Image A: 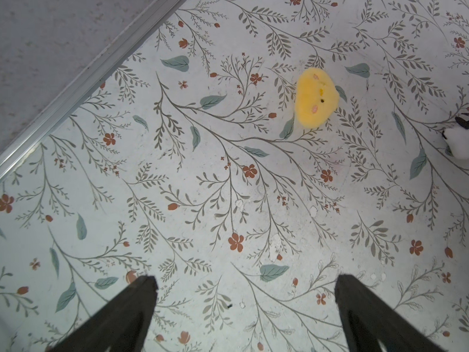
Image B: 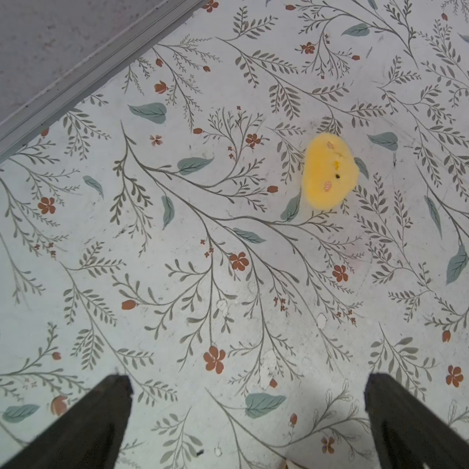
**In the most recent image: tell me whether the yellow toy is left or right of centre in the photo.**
Right.

